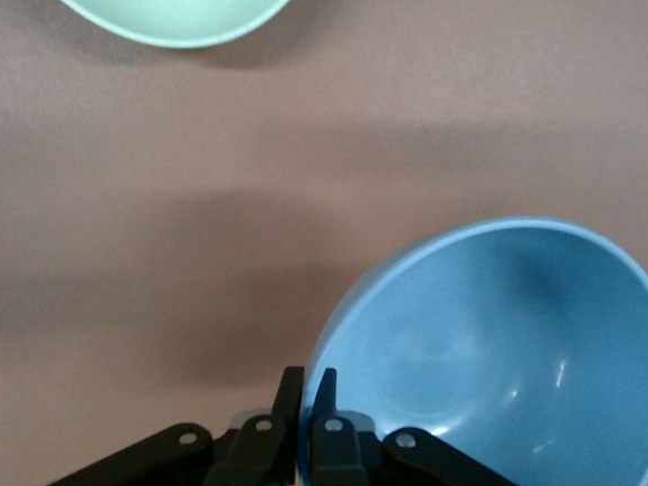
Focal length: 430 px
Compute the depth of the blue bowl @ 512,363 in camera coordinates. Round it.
Maybe 18cm.

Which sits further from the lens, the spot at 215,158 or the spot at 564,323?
The spot at 215,158, by depth.

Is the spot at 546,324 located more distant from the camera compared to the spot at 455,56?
no

